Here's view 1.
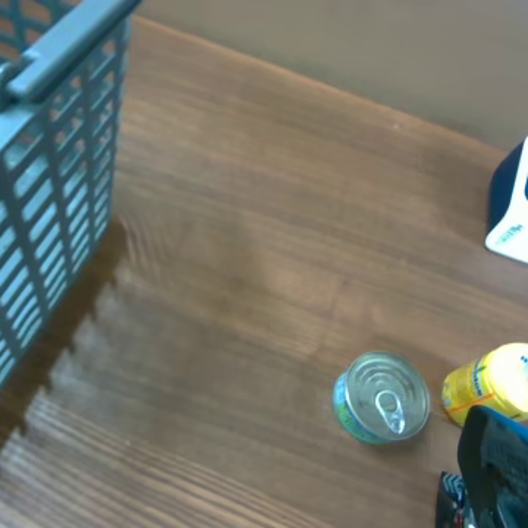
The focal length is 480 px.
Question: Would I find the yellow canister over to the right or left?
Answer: right

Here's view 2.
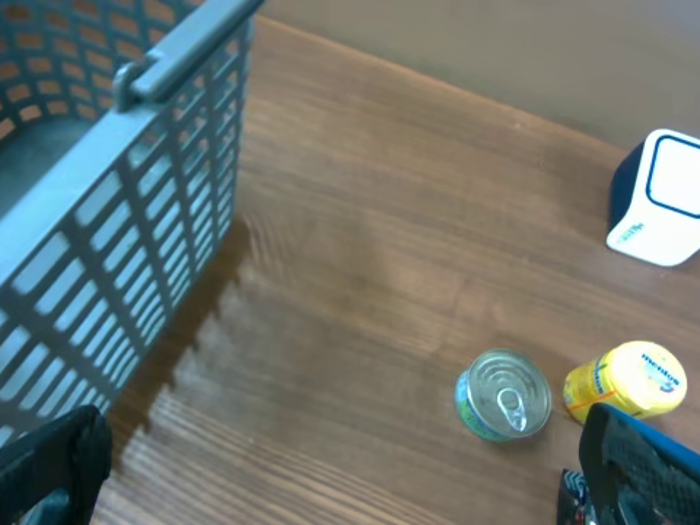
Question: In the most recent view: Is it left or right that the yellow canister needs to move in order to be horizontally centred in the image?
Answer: left

